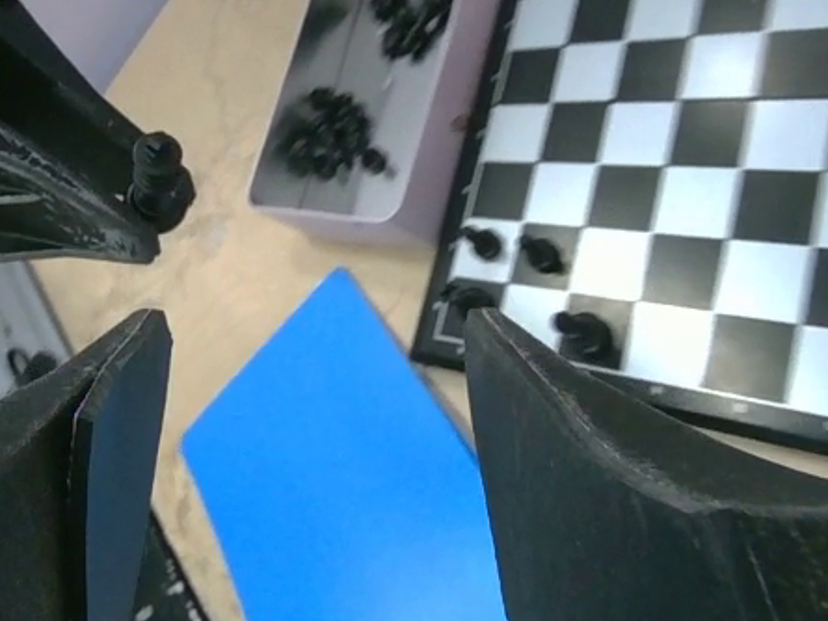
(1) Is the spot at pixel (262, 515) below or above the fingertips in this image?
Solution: below
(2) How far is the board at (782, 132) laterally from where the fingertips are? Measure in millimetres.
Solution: right by 192 mm
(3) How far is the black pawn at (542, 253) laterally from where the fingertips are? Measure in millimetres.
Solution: right by 103 mm
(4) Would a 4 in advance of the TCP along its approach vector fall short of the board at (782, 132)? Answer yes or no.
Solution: yes
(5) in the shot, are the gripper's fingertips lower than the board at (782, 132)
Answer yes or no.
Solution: yes
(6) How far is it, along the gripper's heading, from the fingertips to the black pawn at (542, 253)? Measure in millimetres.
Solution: ~148 mm
